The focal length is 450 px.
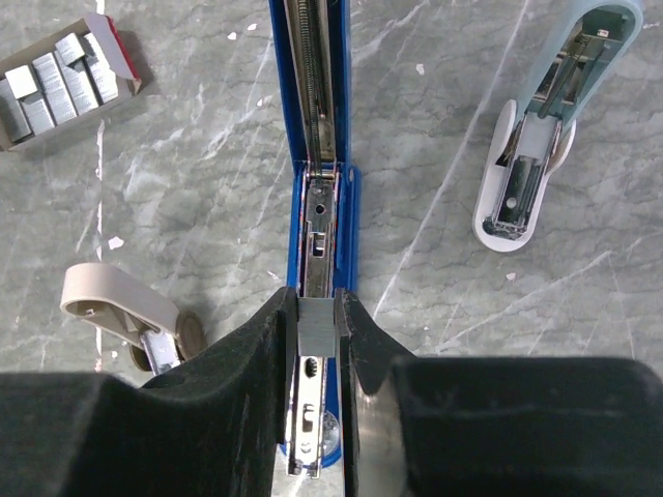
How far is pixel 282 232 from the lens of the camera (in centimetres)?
22.7

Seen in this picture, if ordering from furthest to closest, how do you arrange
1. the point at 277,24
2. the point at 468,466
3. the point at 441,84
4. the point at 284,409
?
1. the point at 441,84
2. the point at 277,24
3. the point at 284,409
4. the point at 468,466

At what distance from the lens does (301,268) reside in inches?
7.83

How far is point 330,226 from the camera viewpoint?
0.196 m

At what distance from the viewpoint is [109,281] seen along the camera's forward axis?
0.568ft

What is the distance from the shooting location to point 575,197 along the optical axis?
0.690 ft

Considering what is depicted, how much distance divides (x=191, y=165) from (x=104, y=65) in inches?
2.55

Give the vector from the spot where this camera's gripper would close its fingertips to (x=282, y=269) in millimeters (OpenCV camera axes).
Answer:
(-20, -7, 79)

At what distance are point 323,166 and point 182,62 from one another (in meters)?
0.098

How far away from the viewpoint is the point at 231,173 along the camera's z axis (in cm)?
22.7

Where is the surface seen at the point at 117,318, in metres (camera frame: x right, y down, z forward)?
(-0.094, 0.031, 0.198)

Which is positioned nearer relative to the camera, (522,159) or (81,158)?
(522,159)

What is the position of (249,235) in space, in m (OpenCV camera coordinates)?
(-0.042, -0.007, 0.229)

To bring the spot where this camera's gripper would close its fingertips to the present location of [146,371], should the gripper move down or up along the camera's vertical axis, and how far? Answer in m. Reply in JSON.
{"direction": "down", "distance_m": 0.042}

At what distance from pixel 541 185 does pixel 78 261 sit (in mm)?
236

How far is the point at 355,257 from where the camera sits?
0.217 metres

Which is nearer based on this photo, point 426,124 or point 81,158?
point 426,124

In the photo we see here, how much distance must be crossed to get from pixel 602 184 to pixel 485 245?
0.061m

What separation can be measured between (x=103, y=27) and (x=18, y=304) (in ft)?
0.506

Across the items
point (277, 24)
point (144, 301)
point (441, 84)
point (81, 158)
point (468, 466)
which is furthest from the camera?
point (81, 158)

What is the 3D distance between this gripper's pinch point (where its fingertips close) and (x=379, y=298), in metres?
0.080

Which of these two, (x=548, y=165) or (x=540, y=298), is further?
(x=540, y=298)

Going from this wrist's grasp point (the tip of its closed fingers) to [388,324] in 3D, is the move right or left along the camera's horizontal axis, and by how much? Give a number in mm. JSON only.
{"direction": "right", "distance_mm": 34}

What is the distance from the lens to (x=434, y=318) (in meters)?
0.222

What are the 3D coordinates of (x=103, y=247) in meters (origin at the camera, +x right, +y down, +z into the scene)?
(-0.121, 0.000, 0.238)

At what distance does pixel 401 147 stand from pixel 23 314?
22.2cm

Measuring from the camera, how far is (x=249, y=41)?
0.723 feet
